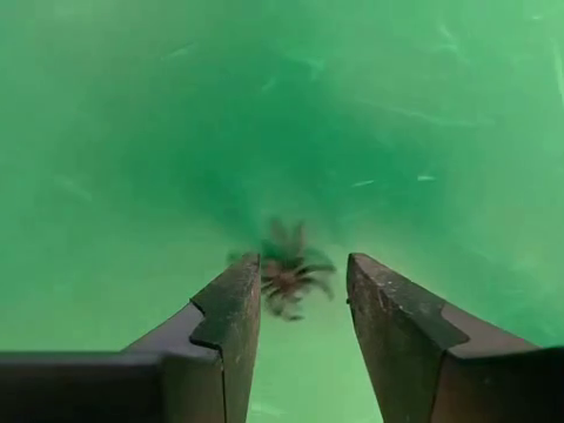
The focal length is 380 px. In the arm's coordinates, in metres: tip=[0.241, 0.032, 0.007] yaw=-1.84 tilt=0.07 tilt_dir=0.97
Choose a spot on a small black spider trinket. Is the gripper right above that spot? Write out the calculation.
Small black spider trinket: pixel (290, 273)
Going straight down, the gripper lands at: (314, 253)
Error right in the image ≈ -0.008 m
Error up in the image ≈ -0.007 m
Image right, in the arm's axes = (cos(yaw), sin(yaw)) = (cos(-1.84), sin(-1.84)) = (-0.266, -0.964)
Image up, in the arm's axes = (-sin(yaw), cos(yaw)) = (0.964, -0.266)
Move = error right · image right + error up · image up = -0.008 · (-0.266, -0.964) + (-0.007) · (0.964, -0.266) = (-0.005, 0.010) m
New position = tip + move = (0.241, 0.032) + (-0.005, 0.010) = (0.236, 0.042) m
Distance to move = √((-0.005)² + 0.010²) = 0.011 m
Lined up (within 0.02 m)? 0.011 < 0.02, so yes
